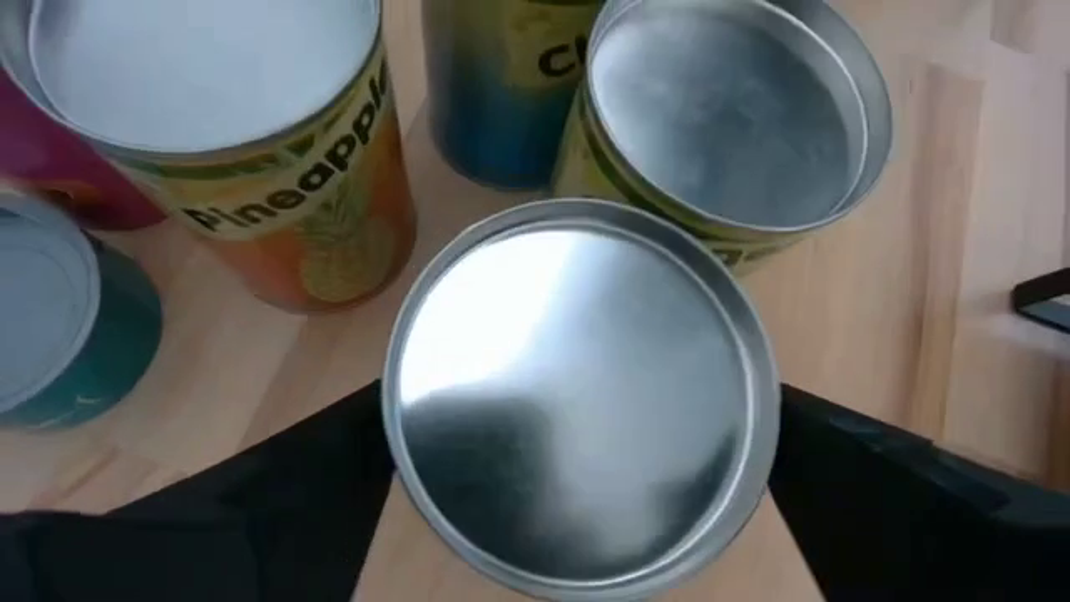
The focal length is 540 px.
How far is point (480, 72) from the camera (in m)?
0.15
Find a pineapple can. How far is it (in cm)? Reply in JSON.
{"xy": [218, 101], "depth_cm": 10.1}
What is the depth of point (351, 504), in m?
0.08
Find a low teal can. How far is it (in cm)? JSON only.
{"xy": [50, 318], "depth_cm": 14.8}
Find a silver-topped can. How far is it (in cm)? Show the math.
Pixel: (577, 393)
Endpoints: (437, 256), (724, 544)
Span in the image = sqrt((724 - 437)^2 + (544 - 256)^2) = 407 px
Physical span: about 6.6 cm
Depth = focal length * physical span / span in the image = 540 * 6.6 / 407 = 8.8 cm
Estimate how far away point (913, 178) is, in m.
0.23
